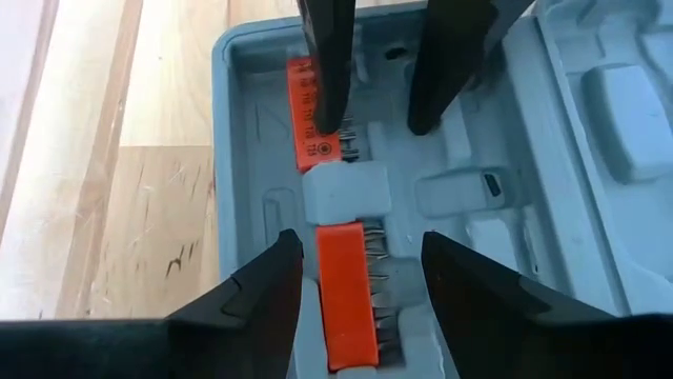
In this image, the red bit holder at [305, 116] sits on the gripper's left.
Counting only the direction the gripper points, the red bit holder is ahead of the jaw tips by 4.1 cm.
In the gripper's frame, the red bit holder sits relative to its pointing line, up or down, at 3.6 cm up.
